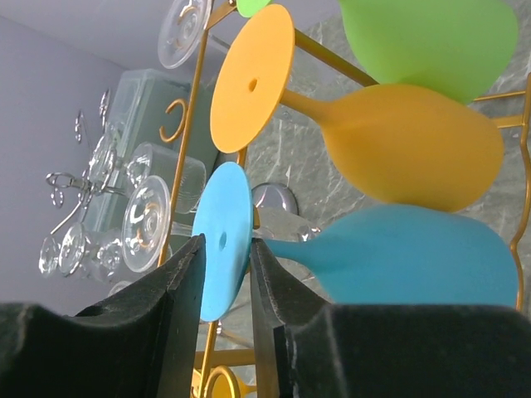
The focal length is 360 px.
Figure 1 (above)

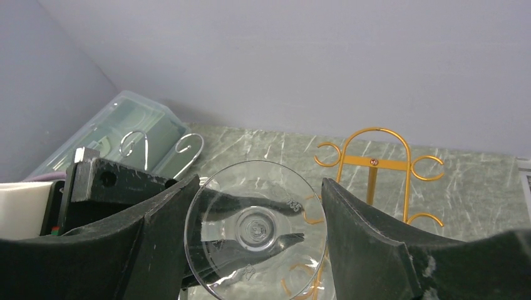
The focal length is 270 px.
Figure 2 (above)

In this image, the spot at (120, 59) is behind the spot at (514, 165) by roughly 14.6 centimeters.
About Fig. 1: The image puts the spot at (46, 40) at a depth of 85.1 centimeters.
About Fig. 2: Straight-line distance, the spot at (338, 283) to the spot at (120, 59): 86.3 centimeters.
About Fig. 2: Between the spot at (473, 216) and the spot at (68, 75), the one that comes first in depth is the spot at (473, 216).
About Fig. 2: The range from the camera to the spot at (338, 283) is 10.6 centimeters.
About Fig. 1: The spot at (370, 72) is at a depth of 24.7 centimeters.
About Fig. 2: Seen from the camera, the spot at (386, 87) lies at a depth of 58.8 centimeters.
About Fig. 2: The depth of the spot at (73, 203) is 12.6 centimeters.
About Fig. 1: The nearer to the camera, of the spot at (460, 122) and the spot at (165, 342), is the spot at (165, 342).
